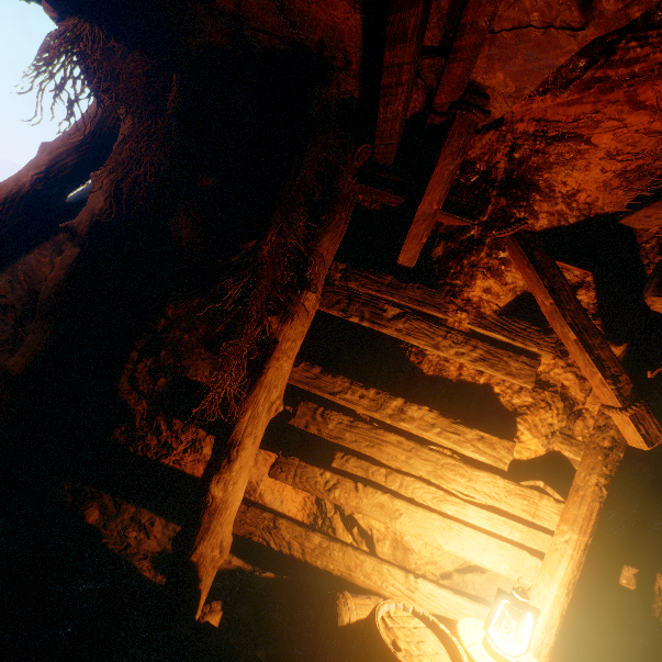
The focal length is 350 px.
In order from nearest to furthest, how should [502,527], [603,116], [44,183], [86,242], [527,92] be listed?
[603,116] → [527,92] → [502,527] → [86,242] → [44,183]

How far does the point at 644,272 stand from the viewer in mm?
2577

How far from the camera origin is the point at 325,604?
2.95 m

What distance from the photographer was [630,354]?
269 cm

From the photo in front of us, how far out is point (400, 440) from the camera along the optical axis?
2.96 m

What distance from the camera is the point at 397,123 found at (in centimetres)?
238

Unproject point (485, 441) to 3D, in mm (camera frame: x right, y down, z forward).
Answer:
(1280, 920, 2901)

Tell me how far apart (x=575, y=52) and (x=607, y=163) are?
0.71 m

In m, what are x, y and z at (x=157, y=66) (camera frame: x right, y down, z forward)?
(-1.27, -1.93, 2.59)

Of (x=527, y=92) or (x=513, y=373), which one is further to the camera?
(x=513, y=373)

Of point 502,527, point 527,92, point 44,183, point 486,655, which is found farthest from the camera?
point 44,183

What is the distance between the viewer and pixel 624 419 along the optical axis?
8.16 feet

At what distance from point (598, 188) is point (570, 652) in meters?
3.98

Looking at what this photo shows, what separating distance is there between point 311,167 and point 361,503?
2725 mm

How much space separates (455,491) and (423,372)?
1.12 metres

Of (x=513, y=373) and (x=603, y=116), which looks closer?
(x=603, y=116)

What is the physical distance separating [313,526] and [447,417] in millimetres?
1828

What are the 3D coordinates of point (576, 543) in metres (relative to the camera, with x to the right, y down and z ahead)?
(1.79, 1.55, 2.54)

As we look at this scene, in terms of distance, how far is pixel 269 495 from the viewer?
3548mm

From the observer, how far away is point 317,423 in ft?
9.88

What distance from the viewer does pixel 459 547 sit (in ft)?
9.37

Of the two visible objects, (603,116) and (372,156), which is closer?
(603,116)

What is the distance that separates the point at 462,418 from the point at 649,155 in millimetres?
2205
